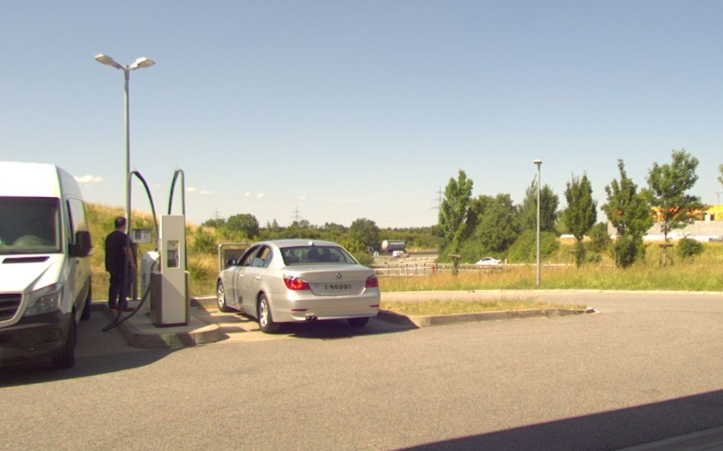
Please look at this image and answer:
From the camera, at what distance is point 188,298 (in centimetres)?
1009

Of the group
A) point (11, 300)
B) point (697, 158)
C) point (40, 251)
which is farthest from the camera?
point (697, 158)

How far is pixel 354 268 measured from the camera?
10096mm

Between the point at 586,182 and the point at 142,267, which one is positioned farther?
the point at 586,182

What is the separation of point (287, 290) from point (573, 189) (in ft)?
96.3

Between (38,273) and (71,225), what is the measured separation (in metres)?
1.81

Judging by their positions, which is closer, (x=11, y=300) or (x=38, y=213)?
(x=11, y=300)

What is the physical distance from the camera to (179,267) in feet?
32.8

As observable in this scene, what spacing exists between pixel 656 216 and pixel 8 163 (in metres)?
29.8

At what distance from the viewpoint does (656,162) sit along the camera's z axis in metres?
32.5

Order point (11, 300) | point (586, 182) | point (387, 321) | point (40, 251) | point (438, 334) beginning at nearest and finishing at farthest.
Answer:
point (11, 300) → point (40, 251) → point (438, 334) → point (387, 321) → point (586, 182)

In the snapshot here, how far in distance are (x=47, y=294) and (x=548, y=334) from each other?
680cm

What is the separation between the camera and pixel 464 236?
32.4 metres

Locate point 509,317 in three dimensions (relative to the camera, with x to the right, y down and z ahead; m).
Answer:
(2.77, 1.67, 11.98)

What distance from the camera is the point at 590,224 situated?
35.3 m

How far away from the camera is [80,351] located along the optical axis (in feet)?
29.6

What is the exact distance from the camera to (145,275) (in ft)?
36.7

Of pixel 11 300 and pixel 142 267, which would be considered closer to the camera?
pixel 11 300

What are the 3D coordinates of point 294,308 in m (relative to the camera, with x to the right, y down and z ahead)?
(-0.98, 1.21, 9.78)

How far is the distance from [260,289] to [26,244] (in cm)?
371

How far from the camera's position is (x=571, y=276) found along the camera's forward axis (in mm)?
26325

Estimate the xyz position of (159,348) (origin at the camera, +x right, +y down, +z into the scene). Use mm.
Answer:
(-2742, 1643, 9094)

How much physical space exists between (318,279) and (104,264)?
4473mm
